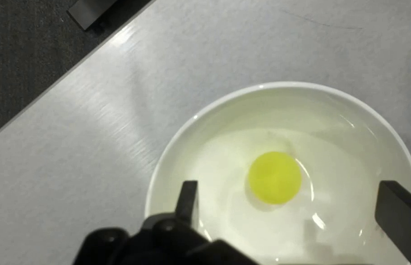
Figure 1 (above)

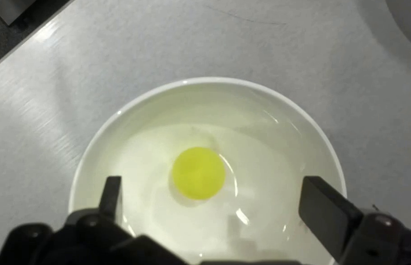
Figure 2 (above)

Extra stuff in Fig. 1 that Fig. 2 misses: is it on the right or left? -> Left.
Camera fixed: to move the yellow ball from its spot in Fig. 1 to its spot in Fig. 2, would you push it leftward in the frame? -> Yes.
